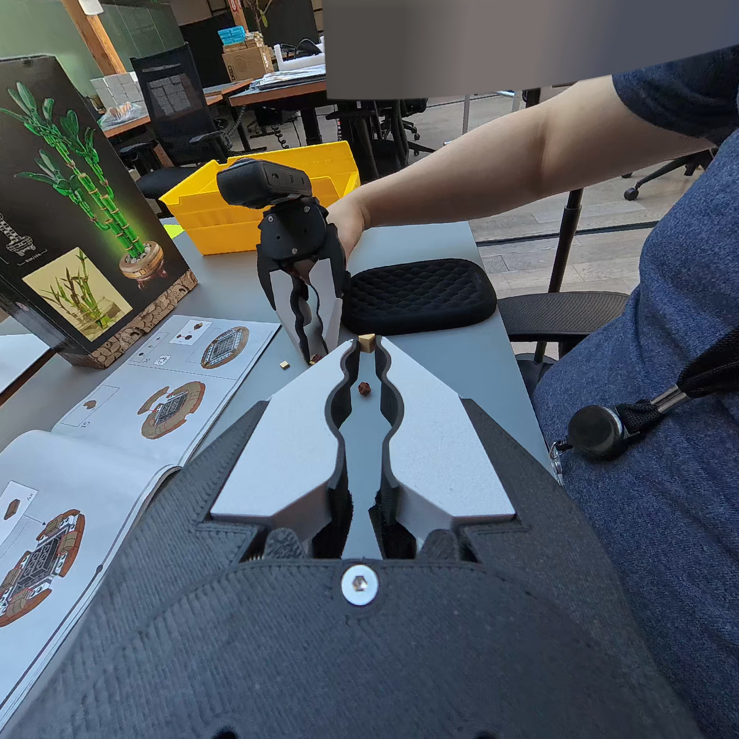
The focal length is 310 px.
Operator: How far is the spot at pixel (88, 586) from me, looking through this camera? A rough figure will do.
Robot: Close to 9 inches.
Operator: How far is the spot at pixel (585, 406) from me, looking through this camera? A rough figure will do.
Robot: Close to 9 inches.
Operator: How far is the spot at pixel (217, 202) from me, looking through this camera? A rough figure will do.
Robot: Close to 19 inches.
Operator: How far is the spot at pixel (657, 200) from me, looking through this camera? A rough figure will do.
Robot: Close to 75 inches.
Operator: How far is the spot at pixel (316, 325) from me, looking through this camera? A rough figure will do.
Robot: Close to 15 inches.
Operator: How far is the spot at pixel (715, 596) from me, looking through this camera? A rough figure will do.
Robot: Close to 5 inches.
